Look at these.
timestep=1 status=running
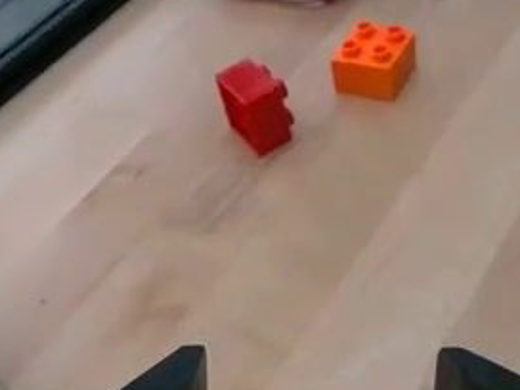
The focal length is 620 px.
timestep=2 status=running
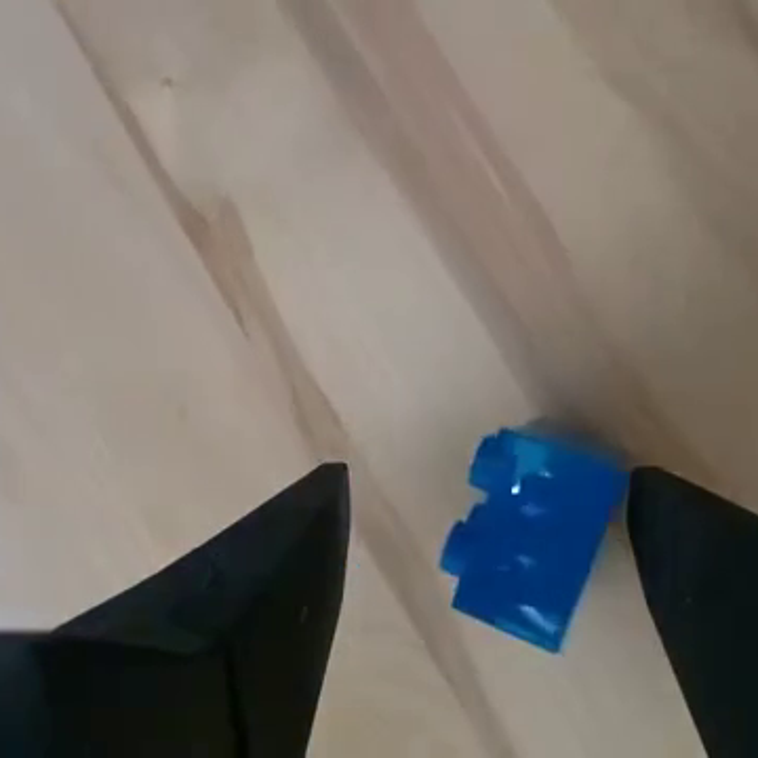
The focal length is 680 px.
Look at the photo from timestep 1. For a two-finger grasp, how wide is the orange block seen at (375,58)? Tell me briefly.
roughly 41 millimetres
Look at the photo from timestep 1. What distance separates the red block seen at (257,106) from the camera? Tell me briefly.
I'd say 281 millimetres.
